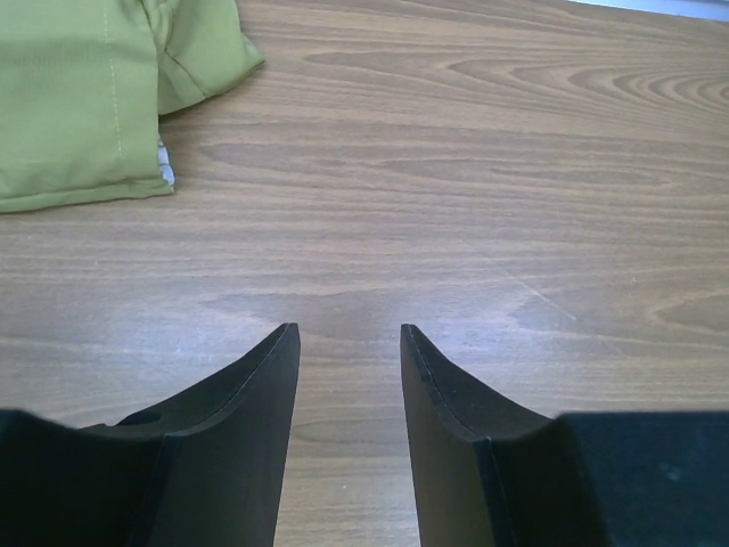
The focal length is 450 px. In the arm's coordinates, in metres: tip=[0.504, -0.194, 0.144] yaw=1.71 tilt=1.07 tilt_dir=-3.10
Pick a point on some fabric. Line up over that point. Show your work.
Fabric: pixel (92, 68)
Spot straight below the gripper: (321, 348)
Offset right in the picture: about -0.118 m
Offset up in the picture: about 0.132 m
Picture right, in the arm's axes = (cos(yaw), sin(yaw)) = (cos(1.71), sin(1.71)) = (-0.139, 0.990)
Picture up, in the arm's axes = (-sin(yaw), cos(yaw)) = (-0.990, -0.139)
Move = offset right * picture right + offset up * picture up = -0.118 * (-0.139, 0.990) + 0.132 * (-0.990, -0.139) = (-0.114, -0.135) m
Target = tip + move = (0.504, -0.194) + (-0.114, -0.135) = (0.390, -0.329) m
Distance to move = sqrt((-0.114)^2 + (-0.135)^2) = 0.177 m
Lined up before moving (within 0.02 m)? 0.177 >= 0.02, so no
